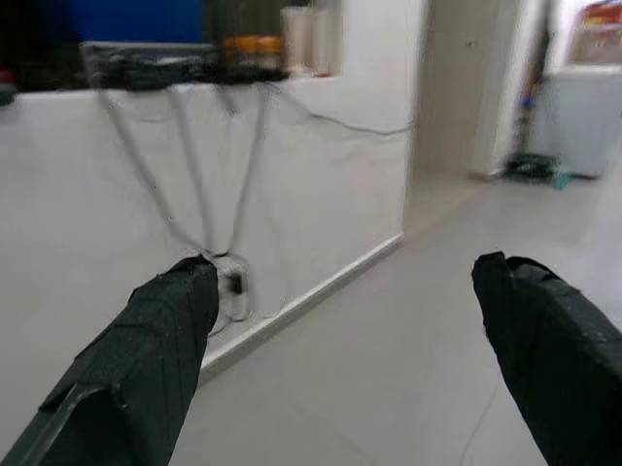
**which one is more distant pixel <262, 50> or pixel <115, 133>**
pixel <262, 50>

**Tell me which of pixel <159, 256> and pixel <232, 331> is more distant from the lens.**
pixel <232, 331>

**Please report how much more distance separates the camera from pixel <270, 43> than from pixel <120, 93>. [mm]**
approx. 307 millimeters

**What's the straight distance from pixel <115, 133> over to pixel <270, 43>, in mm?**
approx. 502 millimeters

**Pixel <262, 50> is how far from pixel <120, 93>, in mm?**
approx. 428 millimeters

